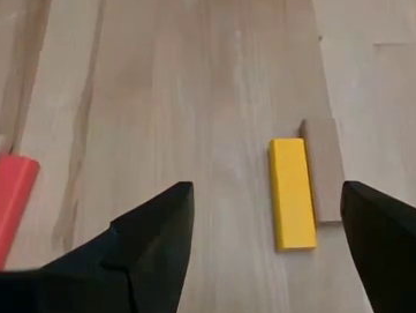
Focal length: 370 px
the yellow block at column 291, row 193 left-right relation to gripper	right
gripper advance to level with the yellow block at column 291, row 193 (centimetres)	12.2
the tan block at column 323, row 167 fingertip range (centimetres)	15.6
